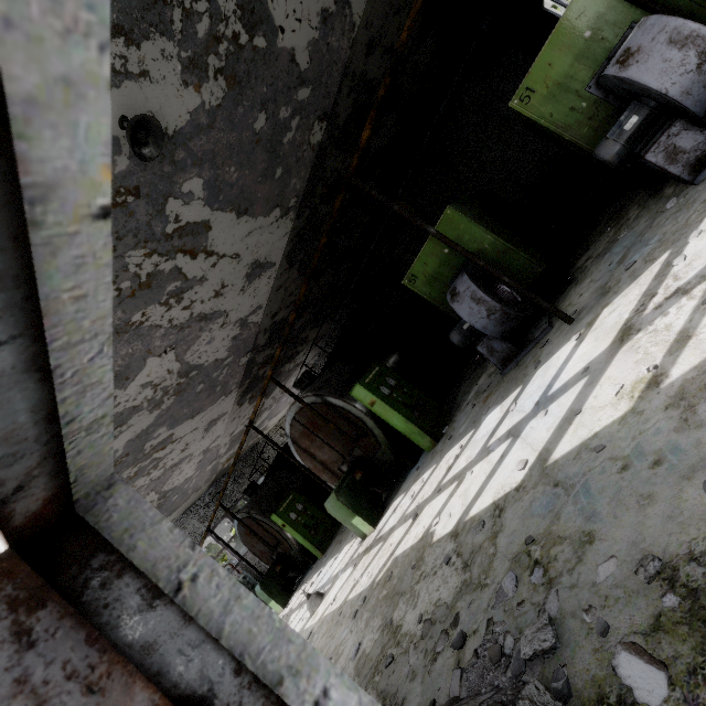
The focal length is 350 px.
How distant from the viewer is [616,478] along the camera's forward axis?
2.70 m

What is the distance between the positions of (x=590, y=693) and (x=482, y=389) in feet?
21.1

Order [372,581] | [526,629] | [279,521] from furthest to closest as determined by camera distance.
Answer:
[279,521]
[372,581]
[526,629]

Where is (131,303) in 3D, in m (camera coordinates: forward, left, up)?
(7.14, 4.47, 0.99)

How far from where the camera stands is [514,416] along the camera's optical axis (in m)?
5.31

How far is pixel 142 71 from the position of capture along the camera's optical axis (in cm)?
475

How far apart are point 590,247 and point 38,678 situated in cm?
948

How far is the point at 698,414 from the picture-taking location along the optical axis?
7.89ft

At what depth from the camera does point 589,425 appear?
3.45 metres

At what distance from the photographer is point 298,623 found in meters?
9.38

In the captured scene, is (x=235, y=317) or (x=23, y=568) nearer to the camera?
(x=23, y=568)

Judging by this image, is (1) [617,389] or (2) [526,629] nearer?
(2) [526,629]

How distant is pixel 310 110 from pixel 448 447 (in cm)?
818

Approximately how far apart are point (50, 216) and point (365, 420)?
29.8 ft

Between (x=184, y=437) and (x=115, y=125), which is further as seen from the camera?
(x=184, y=437)

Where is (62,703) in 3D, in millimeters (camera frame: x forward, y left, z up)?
(488, 402, -484)

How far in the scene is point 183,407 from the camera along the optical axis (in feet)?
39.4

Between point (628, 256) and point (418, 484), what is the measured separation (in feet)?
18.3

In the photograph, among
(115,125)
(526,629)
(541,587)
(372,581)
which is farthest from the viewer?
(372,581)

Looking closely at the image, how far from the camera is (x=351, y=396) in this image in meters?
9.42

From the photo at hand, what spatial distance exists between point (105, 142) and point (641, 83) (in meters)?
6.65

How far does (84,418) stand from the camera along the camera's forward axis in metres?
0.59

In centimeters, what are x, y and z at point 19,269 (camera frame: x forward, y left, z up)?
(34, 32, 8)
